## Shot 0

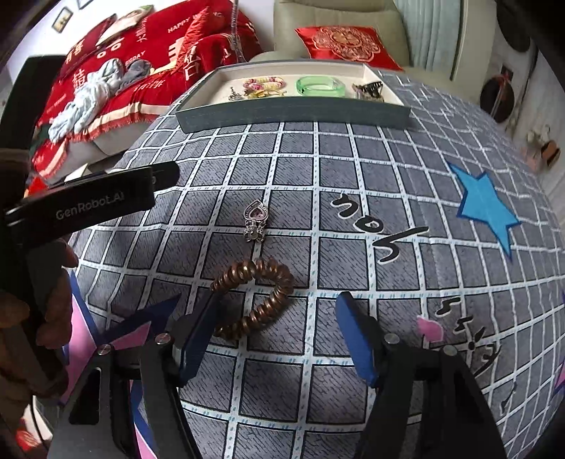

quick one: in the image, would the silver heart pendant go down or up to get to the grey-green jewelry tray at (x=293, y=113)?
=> up
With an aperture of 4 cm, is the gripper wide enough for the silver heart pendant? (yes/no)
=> yes
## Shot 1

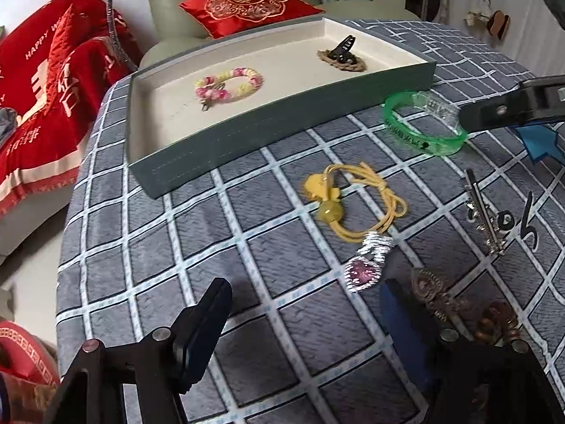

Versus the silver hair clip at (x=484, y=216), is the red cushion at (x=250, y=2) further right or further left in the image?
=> left
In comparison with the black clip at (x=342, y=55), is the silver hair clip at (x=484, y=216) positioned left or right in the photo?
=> right
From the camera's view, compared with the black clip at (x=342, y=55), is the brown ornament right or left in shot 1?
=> right
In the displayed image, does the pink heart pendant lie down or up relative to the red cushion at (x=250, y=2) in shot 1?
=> down
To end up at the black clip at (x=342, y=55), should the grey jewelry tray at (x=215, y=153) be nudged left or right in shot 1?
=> right
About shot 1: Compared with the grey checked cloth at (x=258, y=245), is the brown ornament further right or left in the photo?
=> right
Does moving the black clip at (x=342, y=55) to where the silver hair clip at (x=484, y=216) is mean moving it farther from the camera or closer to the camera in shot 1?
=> closer
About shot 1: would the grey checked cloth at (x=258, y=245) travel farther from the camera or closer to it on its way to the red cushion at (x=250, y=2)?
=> farther
